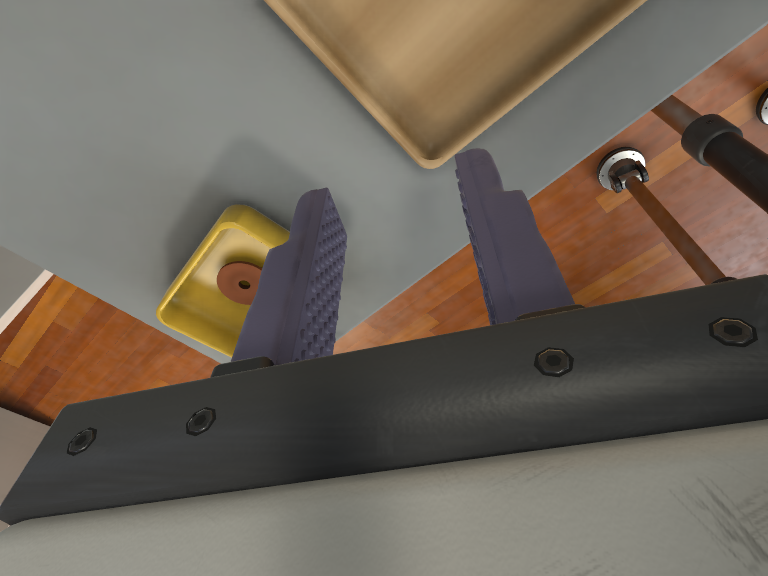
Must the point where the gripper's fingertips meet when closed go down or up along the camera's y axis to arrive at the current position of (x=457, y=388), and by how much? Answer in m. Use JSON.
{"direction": "down", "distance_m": 0.042}

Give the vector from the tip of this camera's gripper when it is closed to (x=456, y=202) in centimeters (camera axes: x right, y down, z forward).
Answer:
(3.3, -1.4, 8.6)

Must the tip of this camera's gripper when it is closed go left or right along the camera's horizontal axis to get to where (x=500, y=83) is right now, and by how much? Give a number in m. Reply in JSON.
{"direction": "right", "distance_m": 0.044}

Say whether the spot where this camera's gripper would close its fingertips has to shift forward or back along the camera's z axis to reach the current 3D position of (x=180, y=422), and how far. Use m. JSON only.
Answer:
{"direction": "back", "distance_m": 0.081}

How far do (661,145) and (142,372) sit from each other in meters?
1.574

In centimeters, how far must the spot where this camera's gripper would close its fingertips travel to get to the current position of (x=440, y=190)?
8.7

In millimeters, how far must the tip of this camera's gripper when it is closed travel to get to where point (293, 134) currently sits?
89

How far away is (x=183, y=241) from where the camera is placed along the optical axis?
253 millimetres

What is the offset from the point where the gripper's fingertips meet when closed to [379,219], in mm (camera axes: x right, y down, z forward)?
(-7, -7, 93)

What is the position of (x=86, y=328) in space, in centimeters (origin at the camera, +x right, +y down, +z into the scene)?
(-87.9, 12.0, 136.2)

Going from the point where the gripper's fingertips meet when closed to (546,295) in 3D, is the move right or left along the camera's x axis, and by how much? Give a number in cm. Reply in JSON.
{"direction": "right", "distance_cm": 2.6}

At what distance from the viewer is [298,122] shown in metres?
0.210

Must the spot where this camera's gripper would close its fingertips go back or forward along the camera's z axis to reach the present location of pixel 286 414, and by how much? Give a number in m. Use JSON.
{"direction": "back", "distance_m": 0.085}

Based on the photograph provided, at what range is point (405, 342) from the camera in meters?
0.069

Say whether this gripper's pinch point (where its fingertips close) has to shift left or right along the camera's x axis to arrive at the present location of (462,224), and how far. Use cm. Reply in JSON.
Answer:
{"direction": "right", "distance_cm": 3.7}

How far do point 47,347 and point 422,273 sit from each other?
157.6 cm

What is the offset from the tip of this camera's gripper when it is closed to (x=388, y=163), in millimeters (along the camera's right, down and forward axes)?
(-2, -31, 72)

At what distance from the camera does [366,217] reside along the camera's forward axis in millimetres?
242

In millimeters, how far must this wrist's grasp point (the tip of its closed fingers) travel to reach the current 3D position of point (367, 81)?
71

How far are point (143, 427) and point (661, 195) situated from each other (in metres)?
1.217
